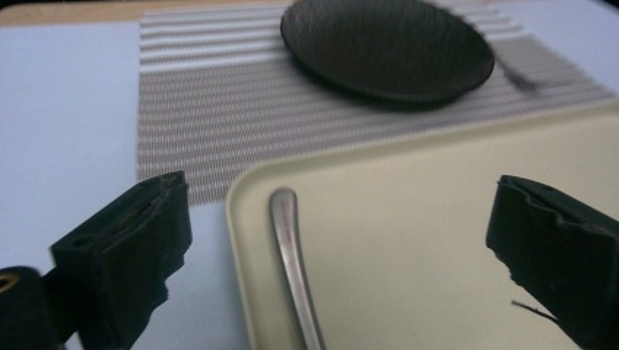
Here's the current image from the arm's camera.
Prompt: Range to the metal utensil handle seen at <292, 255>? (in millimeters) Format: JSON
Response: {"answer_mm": 178}

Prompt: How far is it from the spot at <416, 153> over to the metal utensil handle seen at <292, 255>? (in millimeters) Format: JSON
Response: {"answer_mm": 125}

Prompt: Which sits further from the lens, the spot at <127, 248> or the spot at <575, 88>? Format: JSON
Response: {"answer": "spot at <575, 88>"}

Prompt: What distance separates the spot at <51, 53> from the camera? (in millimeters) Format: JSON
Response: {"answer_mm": 283}

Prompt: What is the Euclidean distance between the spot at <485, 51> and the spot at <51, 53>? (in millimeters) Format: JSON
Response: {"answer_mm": 406}

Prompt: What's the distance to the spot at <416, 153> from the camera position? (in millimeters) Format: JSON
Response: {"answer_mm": 238}

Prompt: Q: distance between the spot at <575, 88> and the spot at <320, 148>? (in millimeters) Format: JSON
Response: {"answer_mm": 288}

